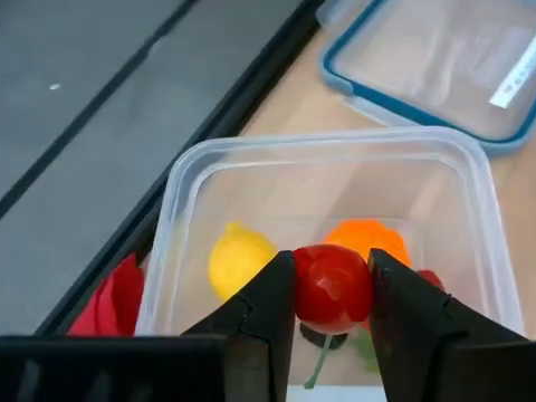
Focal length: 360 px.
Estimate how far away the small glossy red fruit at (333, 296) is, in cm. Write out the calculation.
Real size ≈ 2.2 cm
Edges: (332, 245), (335, 333)
Size in the image = √((335 - 332)² + (333 - 245)²) = 88 px
Distance = focal length × real size / size in the image = 360 × 2.2 / 88 = 9.0 cm
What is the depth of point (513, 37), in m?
0.283
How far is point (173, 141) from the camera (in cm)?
104.1
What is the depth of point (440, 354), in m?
0.059
